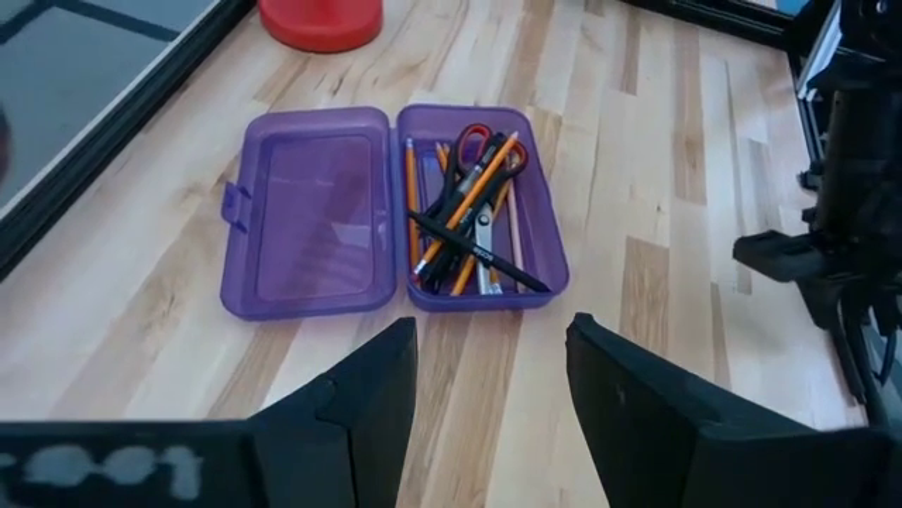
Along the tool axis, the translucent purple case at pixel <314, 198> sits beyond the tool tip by 32.5 centimeters.
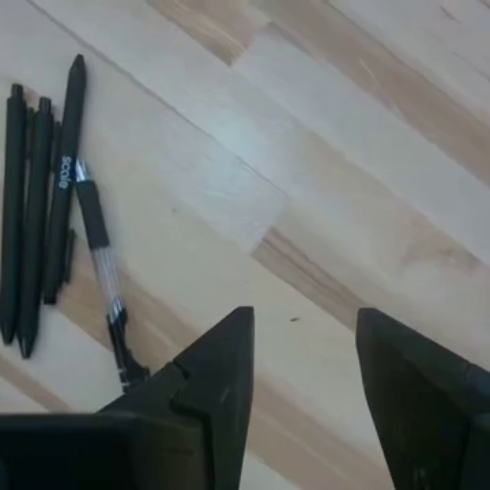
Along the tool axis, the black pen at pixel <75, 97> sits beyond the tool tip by 17.4 centimeters.
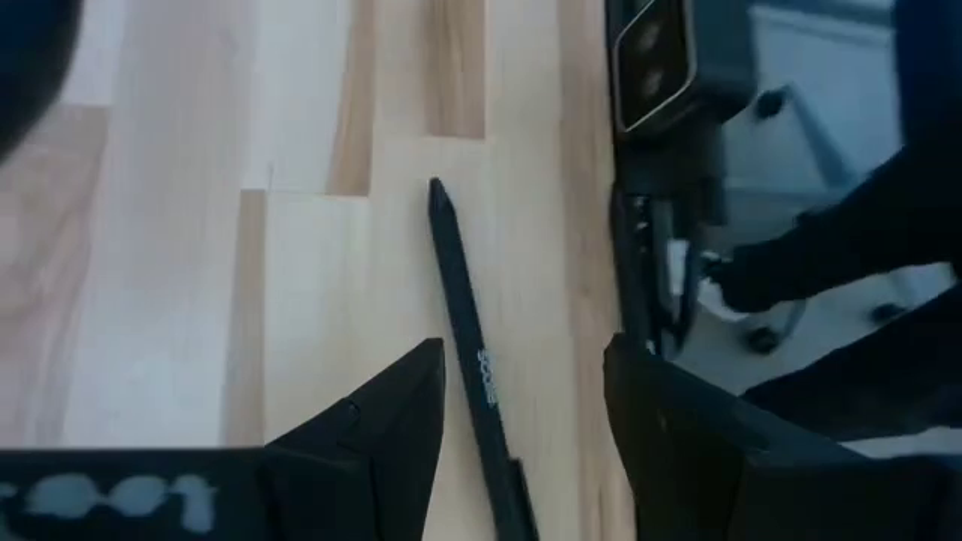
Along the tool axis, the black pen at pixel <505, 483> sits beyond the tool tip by 3.5 centimeters.
